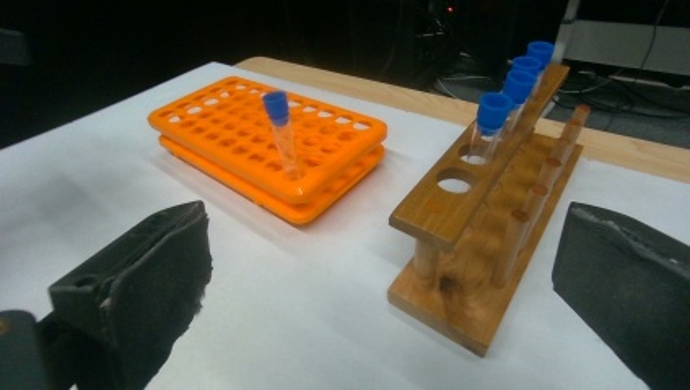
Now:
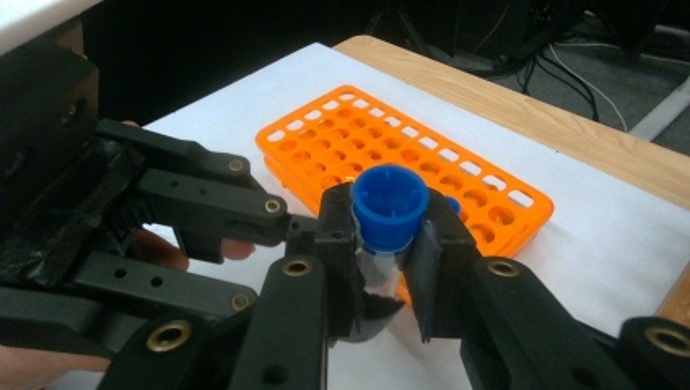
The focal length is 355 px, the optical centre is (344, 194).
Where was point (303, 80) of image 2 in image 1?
hidden
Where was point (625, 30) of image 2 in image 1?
[490, 62]
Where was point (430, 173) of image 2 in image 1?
[294, 122]
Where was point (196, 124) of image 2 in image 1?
[94, 129]
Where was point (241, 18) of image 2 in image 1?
[149, 63]
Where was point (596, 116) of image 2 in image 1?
hidden
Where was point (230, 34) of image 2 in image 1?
[138, 78]
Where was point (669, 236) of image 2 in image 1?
hidden
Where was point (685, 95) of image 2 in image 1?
hidden
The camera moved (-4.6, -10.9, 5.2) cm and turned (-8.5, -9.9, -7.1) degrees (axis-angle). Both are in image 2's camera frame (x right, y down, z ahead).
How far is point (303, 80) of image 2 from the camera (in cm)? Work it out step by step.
In image 1: hidden, so can't triangulate
Depth by eye ≈ 49.9 cm
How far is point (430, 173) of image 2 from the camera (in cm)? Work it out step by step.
In image 1: (294, 122)
Lens distortion: small
Corrected for the turn = (294, 122) rotated by (8.5, 9.9, 7.1) degrees = (368, 64)
Shift in y = 64 − 173 = -109 px
Pixels from centre = 64 − 194 = -130 px
Depth = (focal length × move down − pixels from centre × move ahead) ÷ shift = (355 × (-10.9) − (-130) × 5.2) ÷ (-109) = (-3869.5 − (-676)) ÷ (-109) = -3193.5 ÷ (-109) = 29.3 cm
